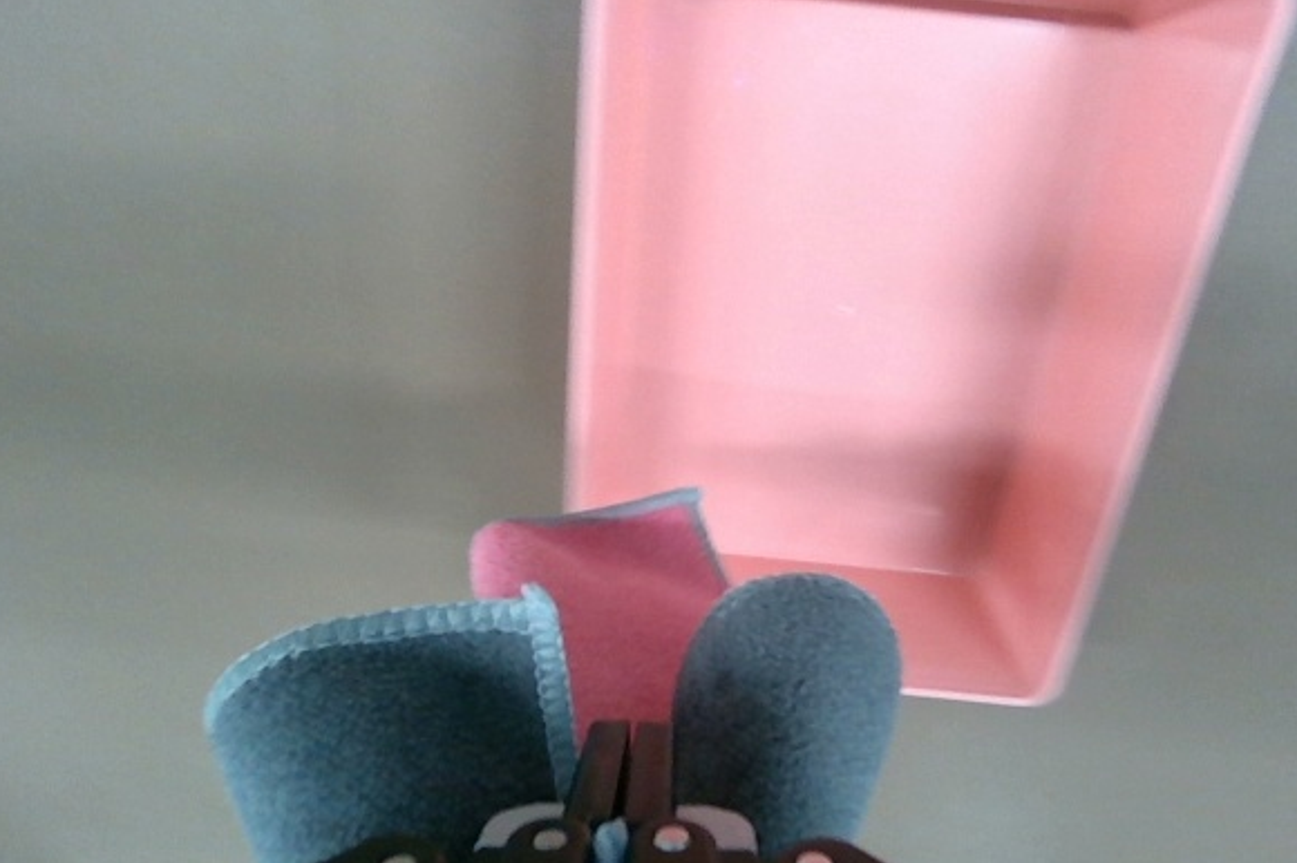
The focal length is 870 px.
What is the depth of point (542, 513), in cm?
50.7
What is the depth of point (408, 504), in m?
0.507
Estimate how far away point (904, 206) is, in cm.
42.6
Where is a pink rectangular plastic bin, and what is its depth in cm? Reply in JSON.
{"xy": [909, 175], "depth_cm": 41.9}
